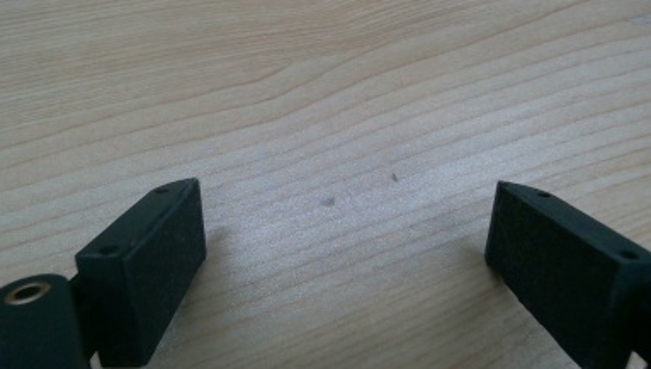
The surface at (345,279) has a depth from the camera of 104 mm.
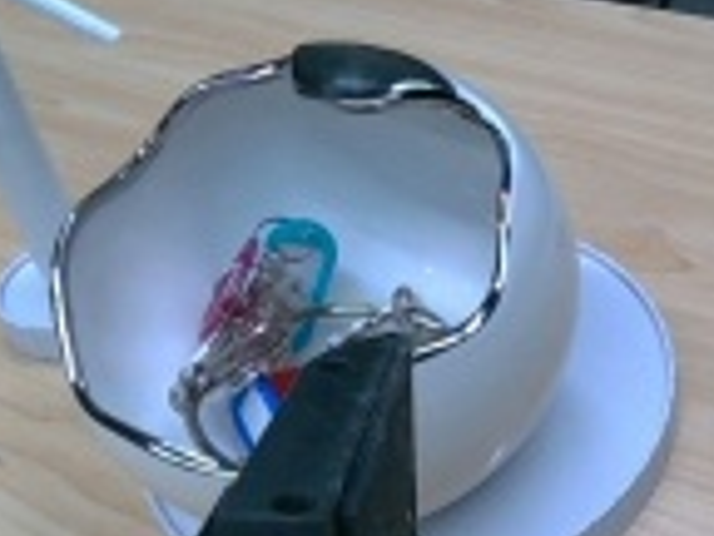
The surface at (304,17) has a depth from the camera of 581 mm.
